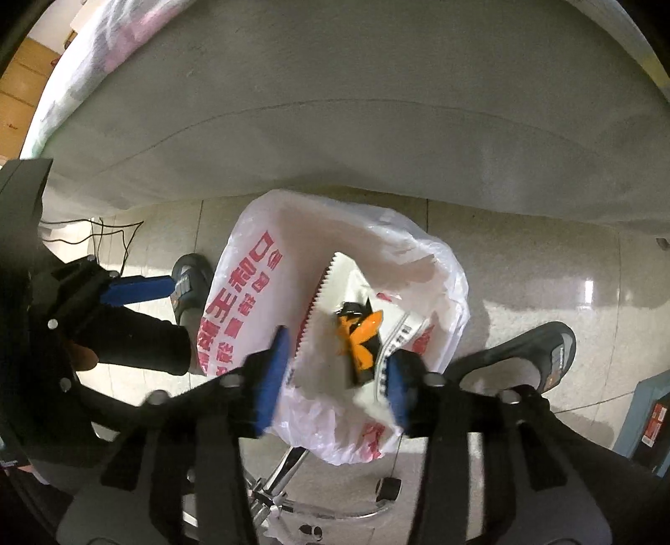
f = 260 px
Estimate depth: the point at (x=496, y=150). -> around 11.8cm
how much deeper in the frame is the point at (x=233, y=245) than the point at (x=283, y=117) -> around 12.4cm
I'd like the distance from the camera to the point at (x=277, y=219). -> around 26.6cm
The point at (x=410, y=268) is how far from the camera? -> around 24.3cm
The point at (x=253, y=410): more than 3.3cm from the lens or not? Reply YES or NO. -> YES
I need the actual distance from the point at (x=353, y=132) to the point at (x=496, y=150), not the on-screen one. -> around 8.7cm
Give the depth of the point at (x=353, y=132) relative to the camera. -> around 13.3cm
